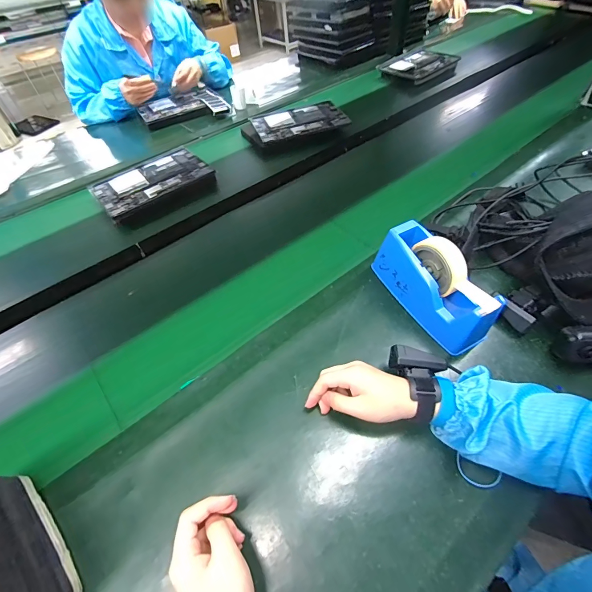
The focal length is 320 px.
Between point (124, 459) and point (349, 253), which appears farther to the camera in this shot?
point (349, 253)

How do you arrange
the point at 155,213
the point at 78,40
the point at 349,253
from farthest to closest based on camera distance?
the point at 78,40 → the point at 155,213 → the point at 349,253

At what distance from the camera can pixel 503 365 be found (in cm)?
47.5

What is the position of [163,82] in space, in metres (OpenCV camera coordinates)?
(-0.454, -0.729, 1.106)

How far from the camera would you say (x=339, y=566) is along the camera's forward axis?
34.6 cm

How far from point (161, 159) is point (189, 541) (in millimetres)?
813

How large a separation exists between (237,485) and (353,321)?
11.08 inches

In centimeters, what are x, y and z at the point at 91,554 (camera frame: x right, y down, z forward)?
(-22.7, 28.7, 36.0)

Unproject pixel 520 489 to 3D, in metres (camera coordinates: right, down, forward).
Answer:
(0.263, 0.227, 0.381)

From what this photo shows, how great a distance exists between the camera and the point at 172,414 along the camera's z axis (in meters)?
0.436

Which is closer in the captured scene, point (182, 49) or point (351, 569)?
point (351, 569)

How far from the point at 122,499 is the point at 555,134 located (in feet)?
3.822

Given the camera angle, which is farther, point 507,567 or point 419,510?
point 507,567

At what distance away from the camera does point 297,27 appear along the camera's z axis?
1.259 meters

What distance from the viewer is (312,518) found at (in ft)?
1.217

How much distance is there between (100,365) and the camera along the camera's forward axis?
0.503 meters

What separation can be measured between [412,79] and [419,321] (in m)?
0.979

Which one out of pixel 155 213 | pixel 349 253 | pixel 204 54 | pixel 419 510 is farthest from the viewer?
pixel 204 54

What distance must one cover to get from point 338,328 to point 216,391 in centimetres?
20.5

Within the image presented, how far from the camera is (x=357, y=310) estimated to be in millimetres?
534

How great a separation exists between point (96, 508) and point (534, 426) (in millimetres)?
508

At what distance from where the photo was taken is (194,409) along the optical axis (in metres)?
0.439

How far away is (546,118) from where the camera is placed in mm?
930
